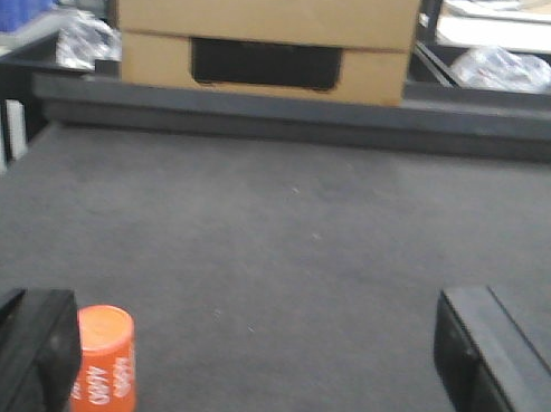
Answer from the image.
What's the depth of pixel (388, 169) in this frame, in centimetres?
about 85.9 centimetres
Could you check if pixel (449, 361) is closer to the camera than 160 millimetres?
yep
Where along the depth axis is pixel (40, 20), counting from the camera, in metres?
about 1.614 metres
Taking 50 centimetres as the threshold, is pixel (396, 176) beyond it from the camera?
yep
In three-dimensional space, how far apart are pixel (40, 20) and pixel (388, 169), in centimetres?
about 125.9 centimetres
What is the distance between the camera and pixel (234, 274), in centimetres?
about 59.2 centimetres
